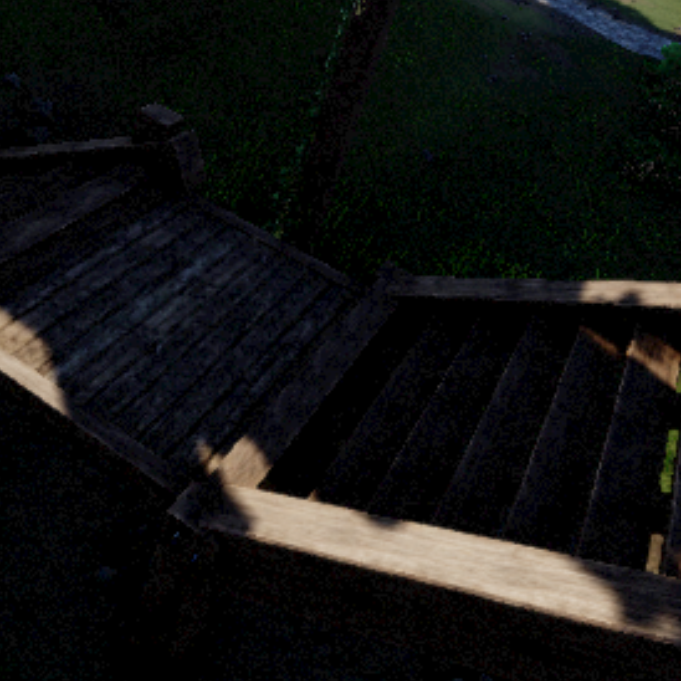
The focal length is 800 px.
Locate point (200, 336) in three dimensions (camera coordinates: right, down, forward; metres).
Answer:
(-1.13, -0.05, 6.24)

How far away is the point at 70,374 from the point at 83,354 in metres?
0.22

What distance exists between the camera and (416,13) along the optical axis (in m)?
18.8

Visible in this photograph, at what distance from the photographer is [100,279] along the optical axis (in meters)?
6.34

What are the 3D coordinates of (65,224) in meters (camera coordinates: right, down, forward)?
(-2.39, -1.00, 6.55)

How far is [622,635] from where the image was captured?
3.85 meters

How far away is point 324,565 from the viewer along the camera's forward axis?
14.8ft

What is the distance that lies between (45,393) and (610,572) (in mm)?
3507

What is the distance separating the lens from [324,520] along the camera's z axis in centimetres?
470

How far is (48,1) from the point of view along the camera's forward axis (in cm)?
1055

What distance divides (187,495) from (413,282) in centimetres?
314

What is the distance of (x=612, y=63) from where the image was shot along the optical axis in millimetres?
23849

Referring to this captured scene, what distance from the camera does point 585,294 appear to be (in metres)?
6.51

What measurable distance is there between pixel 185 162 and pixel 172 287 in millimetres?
1532

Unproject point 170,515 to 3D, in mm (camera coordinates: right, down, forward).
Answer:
(-1040, 1012, 4835)

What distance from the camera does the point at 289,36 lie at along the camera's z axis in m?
14.4

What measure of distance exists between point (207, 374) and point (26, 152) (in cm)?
405
